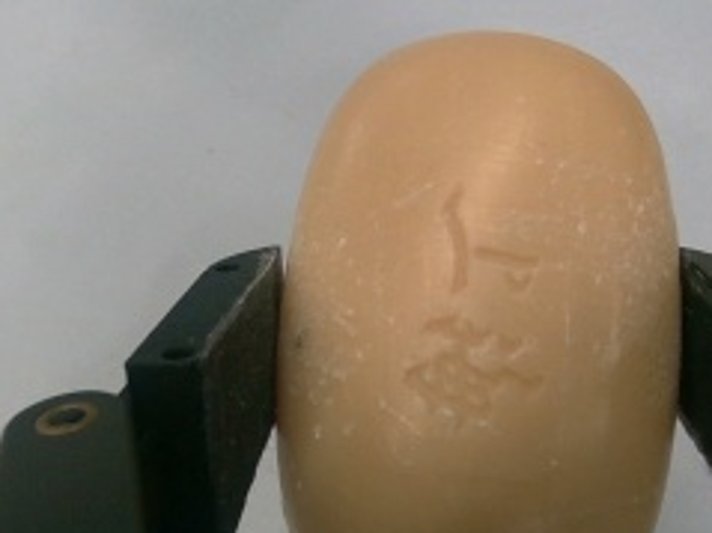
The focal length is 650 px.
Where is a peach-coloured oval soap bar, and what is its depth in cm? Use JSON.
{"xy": [478, 334], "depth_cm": 7.9}
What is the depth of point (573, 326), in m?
0.082
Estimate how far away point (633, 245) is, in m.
0.087
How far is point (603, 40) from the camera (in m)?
0.181
